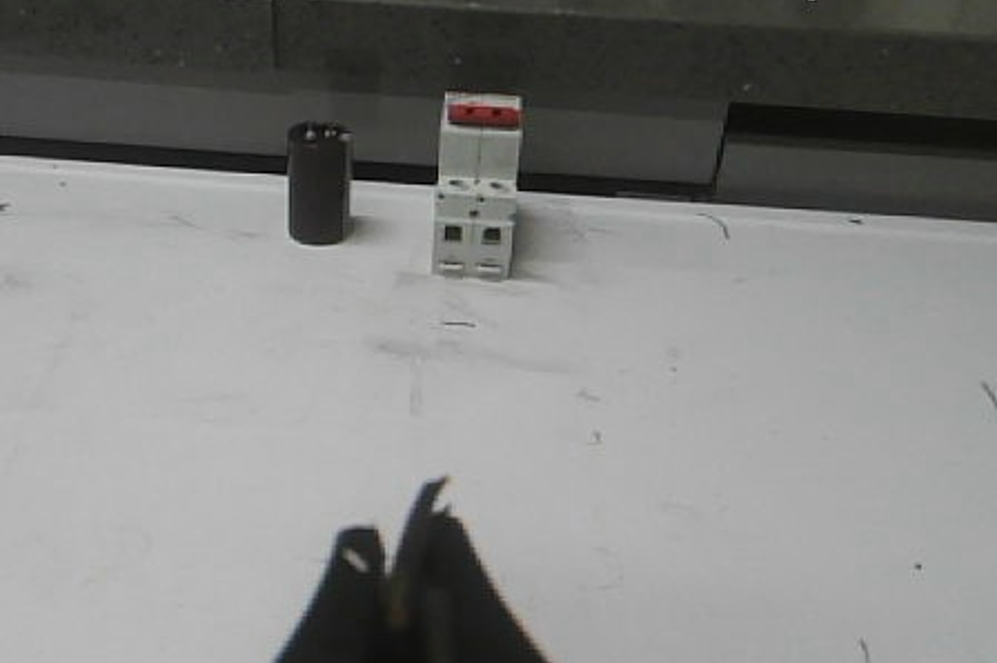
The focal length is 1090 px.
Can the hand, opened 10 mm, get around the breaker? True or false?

false

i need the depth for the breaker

approximately 483 mm

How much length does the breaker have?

approximately 81 mm

